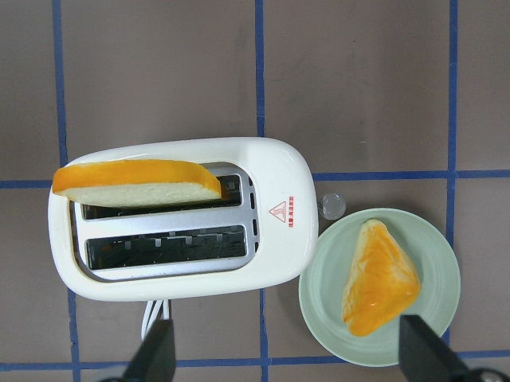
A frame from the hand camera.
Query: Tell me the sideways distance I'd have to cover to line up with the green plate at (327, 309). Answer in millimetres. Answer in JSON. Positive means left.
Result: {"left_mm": -77}
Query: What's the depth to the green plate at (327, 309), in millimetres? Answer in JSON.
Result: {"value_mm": 471}
